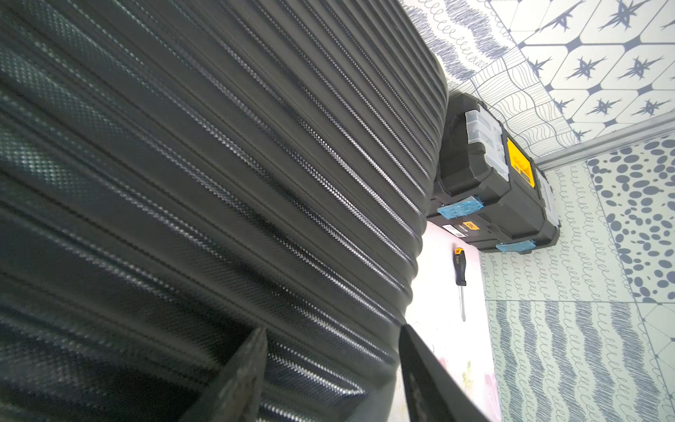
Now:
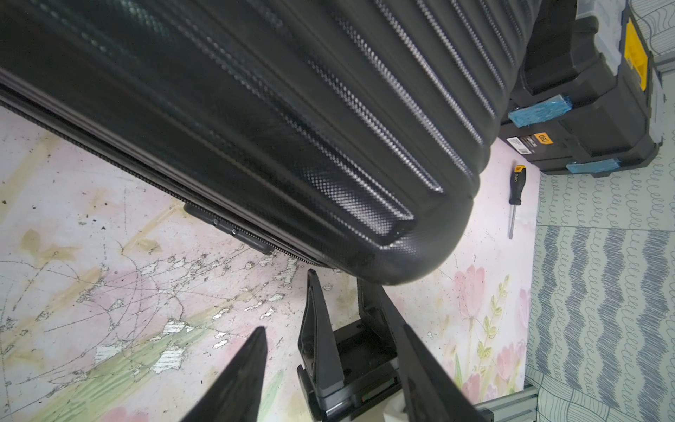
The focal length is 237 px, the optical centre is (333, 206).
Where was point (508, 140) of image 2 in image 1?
[444, 227]
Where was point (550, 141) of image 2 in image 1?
[476, 228]
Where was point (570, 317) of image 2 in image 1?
[537, 400]
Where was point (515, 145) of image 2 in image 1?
[451, 230]
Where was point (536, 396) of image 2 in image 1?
out of view
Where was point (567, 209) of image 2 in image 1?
[508, 283]
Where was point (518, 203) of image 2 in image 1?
[464, 283]
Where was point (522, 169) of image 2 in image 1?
[461, 251]
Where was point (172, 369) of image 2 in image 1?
out of view
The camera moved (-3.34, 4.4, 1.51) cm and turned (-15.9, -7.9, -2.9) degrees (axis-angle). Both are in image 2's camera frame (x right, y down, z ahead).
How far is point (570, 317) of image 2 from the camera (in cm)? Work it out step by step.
Same point in image 1: (537, 400)
Lens distortion: small, but non-square pixels can throw off triangulation
Depth by eye ≈ 57.9 cm
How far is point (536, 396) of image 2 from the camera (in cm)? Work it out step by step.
Same point in image 1: out of view, so can't triangulate
Depth by eye ≈ 60.0 cm
